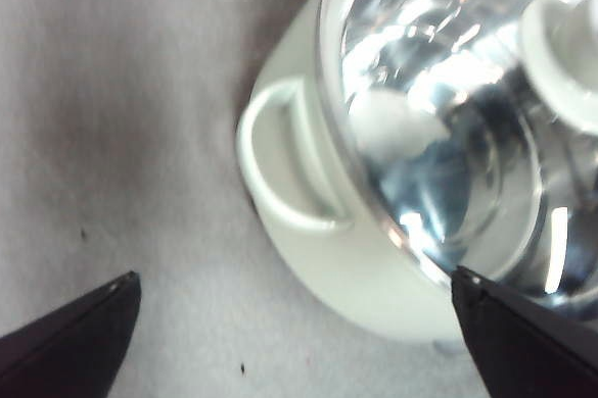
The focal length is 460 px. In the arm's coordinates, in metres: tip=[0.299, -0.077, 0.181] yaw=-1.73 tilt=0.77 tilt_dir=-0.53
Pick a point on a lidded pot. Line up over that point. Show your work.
Lidded pot: pixel (316, 201)
Going straight down, the gripper lands at: (204, 325)
Gap right in the image ≈ 0.028 m
Gap up in the image ≈ 0.046 m
Image right, in the arm's axes = (cos(yaw), sin(yaw)) = (cos(-1.73), sin(-1.73)) = (-0.159, -0.987)
Image up, in the arm's axes = (-sin(yaw), cos(yaw)) = (0.987, -0.159)
Move = gap right × image right + gap up × image up = 0.028 × (-0.159, -0.987) + 0.046 × (0.987, -0.159) = (0.041, -0.035) m
New position = tip + move = (0.299, -0.077) + (0.041, -0.035) = (0.340, -0.112) m
Length of the move = √(0.041² + (-0.035)²) = 0.054 m
Lined up to begin with (within 0.02 m)? 0.054 ≥ 0.02, so no
